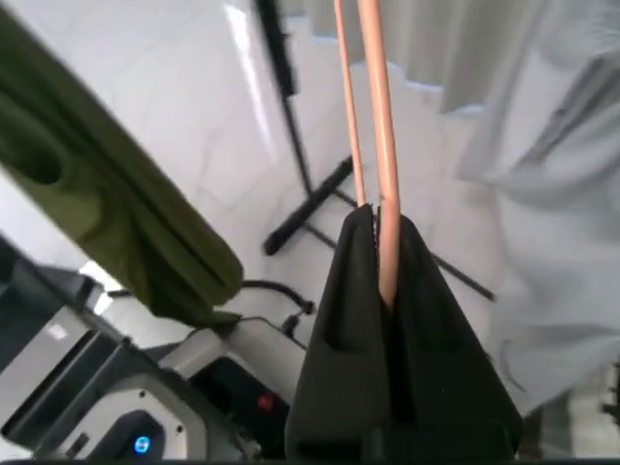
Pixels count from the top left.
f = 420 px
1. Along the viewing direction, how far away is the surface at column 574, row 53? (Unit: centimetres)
44.4 cm
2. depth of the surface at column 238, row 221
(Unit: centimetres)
129.3 cm
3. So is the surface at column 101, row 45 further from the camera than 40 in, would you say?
yep
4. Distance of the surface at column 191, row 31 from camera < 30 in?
nope
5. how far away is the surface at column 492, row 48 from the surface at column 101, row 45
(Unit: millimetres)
1503 mm
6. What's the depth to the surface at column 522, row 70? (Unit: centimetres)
53.7 cm
